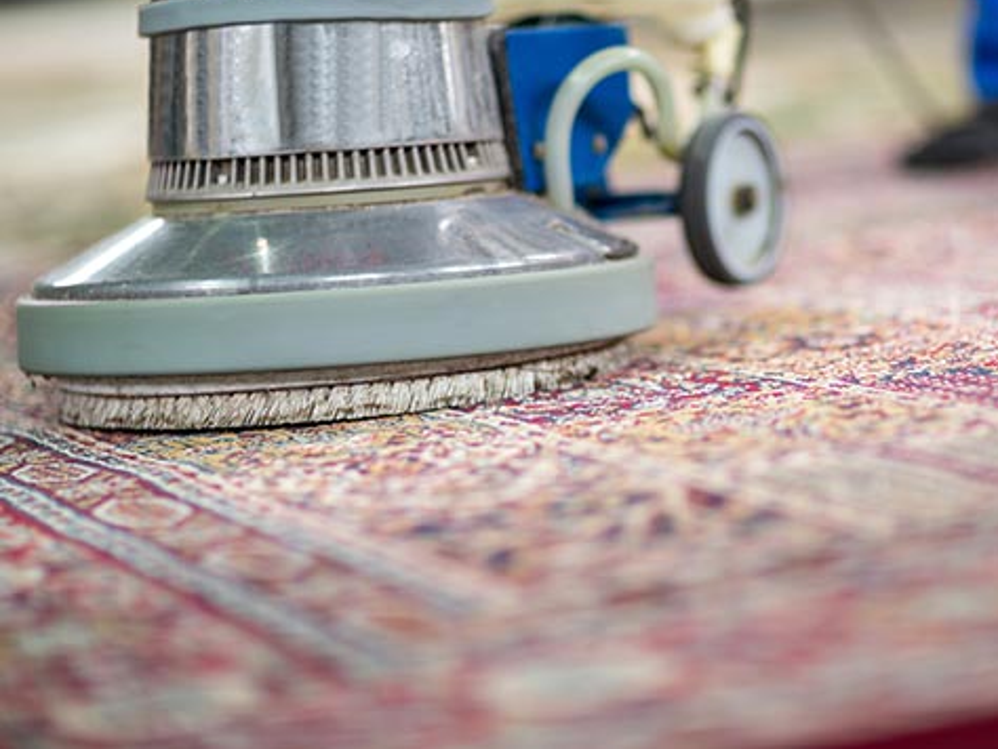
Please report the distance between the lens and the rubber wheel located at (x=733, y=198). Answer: approx. 224 cm
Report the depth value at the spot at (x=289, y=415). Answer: approx. 198 cm
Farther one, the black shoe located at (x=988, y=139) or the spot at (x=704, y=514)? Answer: the black shoe located at (x=988, y=139)
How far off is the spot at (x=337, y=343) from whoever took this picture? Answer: approx. 195 cm
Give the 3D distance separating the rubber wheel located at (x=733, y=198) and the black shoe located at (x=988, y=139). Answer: approx. 109 cm
